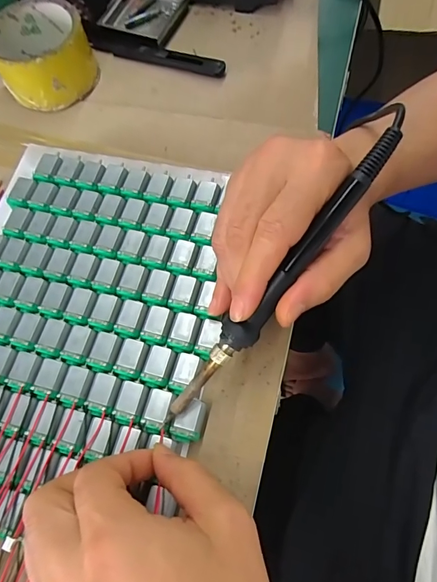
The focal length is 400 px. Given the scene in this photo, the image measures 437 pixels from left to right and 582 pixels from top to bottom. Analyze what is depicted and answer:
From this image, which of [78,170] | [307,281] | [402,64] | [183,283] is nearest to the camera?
[307,281]

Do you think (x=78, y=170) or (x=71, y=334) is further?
(x=78, y=170)

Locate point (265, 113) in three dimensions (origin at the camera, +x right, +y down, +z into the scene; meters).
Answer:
(0.040, -0.152, 0.352)

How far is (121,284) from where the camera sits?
28.0 centimetres

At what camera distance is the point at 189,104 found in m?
0.360

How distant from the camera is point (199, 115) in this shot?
13.97 inches

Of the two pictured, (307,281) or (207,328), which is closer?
(307,281)

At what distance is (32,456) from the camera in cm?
23.7

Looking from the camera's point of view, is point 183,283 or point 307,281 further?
point 183,283

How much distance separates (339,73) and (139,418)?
350mm

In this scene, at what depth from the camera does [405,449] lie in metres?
0.335

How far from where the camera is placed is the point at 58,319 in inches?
10.73

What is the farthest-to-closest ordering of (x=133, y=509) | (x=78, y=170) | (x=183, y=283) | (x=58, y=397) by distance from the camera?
(x=78, y=170), (x=183, y=283), (x=58, y=397), (x=133, y=509)

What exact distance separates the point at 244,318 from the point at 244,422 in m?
0.080

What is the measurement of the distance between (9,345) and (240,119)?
0.259m

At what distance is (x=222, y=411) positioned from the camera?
25.6 centimetres

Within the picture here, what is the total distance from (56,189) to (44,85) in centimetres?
9.9

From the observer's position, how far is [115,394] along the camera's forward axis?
0.820 ft

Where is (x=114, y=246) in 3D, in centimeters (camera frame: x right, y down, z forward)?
(-7.7, -3.2, 29.4)

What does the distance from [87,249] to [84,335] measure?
0.219ft

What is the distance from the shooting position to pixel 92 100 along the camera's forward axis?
37.2 centimetres

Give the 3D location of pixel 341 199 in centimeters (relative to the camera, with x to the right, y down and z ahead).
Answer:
(6.6, -4.8, 21.7)

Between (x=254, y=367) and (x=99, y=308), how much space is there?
115 mm
